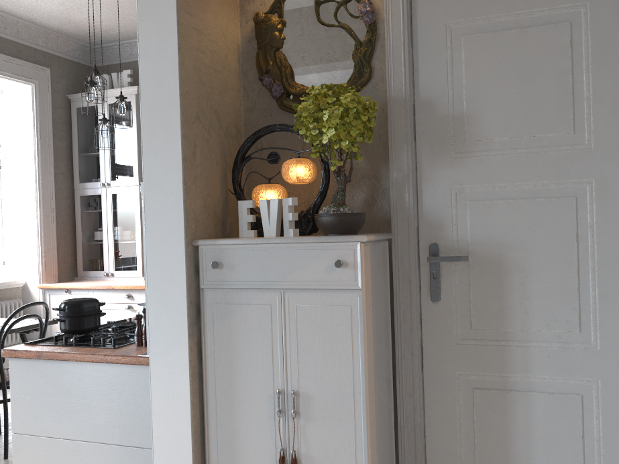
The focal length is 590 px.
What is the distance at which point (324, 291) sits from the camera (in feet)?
6.60

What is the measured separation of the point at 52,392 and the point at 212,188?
1.07 meters

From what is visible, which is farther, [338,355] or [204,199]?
[204,199]

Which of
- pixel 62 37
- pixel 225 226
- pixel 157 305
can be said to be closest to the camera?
pixel 157 305

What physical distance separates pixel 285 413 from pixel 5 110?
514 cm

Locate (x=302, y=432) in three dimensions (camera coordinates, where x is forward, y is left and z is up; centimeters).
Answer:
(205, 2, -69)

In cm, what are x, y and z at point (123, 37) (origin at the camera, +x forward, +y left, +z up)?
(608, 188, 197)

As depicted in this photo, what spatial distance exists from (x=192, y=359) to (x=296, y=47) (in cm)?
132

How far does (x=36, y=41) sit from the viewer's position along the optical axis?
5855mm

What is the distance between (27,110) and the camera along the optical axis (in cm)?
583

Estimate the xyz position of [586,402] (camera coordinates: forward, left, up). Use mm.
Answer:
(2081, -985, -607)

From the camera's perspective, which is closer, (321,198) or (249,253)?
(249,253)

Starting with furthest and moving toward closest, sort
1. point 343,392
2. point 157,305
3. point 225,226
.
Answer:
point 225,226 → point 157,305 → point 343,392

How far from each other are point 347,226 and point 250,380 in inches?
25.5

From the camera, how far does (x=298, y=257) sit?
2.04 meters

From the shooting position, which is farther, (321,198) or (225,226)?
(225,226)

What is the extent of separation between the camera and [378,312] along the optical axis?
212cm

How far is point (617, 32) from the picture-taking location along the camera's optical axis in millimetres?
2014

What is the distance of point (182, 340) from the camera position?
7.13 feet

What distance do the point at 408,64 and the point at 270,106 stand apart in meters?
0.62

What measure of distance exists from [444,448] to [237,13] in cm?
198

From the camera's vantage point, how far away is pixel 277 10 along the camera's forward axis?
2493mm

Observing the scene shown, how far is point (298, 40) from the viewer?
247cm
